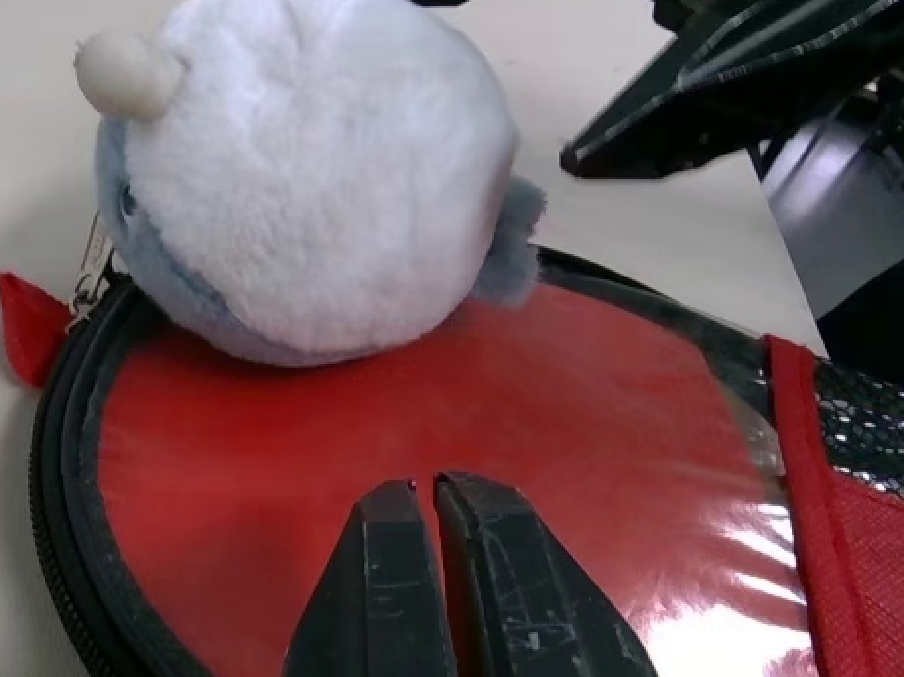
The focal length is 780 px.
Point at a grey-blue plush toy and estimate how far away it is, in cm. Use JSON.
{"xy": [310, 193], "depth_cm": 13.2}
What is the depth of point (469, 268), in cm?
15.2
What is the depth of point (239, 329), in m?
0.142
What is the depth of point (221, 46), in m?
0.130
